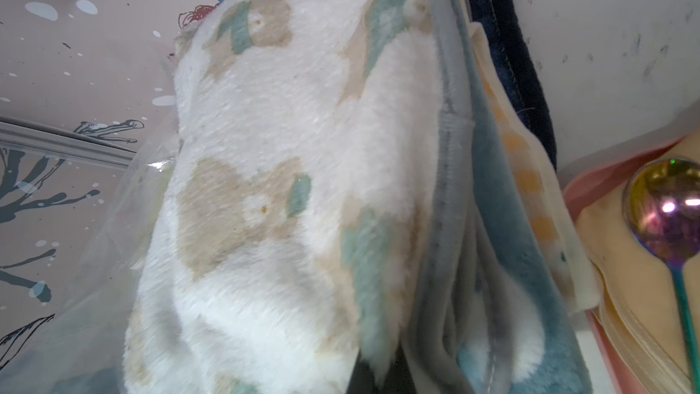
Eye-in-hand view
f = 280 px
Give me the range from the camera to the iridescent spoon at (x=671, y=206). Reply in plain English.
About 15.2 cm.
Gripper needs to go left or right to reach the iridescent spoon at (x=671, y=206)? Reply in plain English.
Hmm, right.
